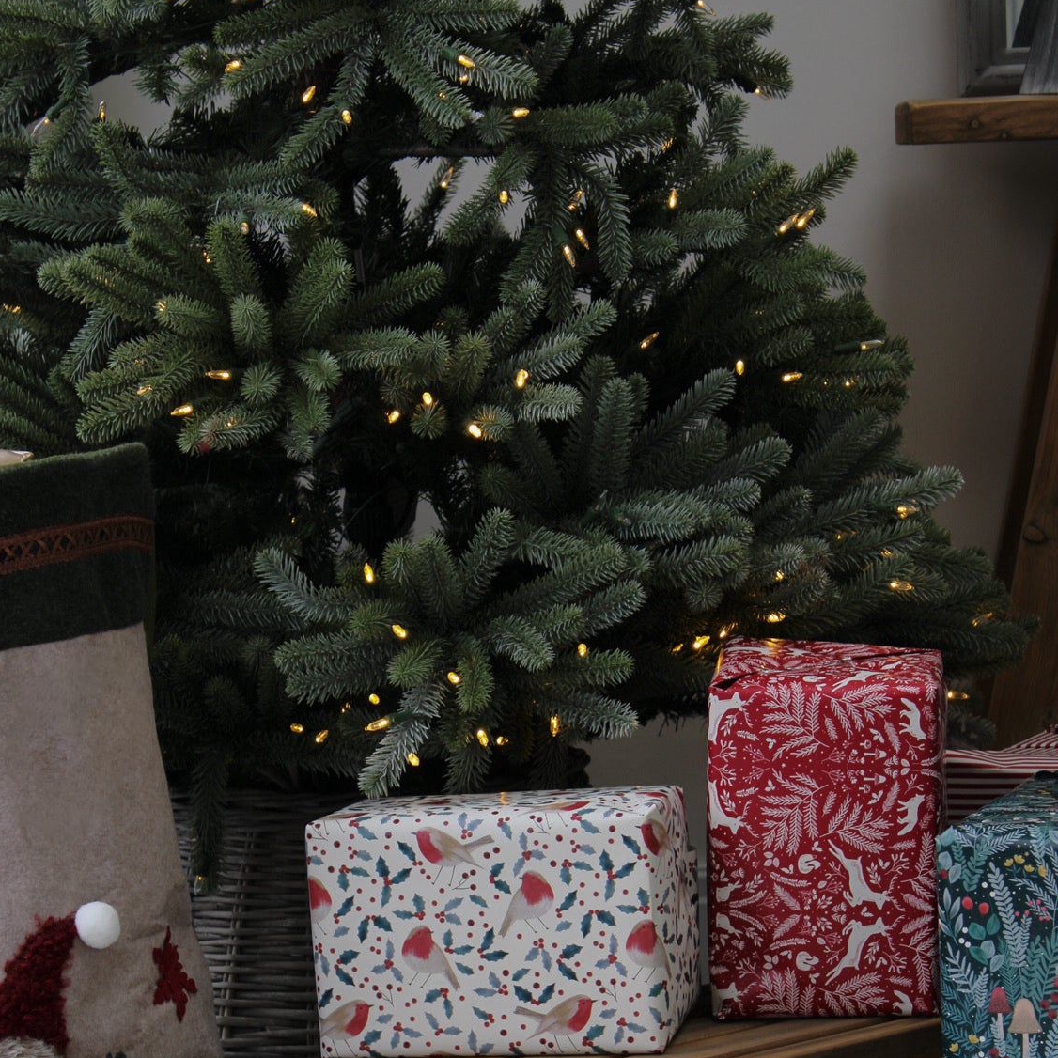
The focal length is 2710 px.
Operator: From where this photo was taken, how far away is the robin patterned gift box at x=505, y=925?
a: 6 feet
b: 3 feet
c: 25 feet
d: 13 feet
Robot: a
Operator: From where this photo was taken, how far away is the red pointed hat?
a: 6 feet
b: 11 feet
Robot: a
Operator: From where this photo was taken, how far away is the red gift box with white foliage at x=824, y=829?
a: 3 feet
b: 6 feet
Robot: b
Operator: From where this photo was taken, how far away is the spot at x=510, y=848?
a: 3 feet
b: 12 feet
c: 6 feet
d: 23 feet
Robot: c
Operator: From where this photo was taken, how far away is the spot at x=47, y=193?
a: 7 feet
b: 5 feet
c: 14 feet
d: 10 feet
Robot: a
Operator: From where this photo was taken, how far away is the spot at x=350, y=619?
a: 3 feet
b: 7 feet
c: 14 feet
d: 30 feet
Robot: b
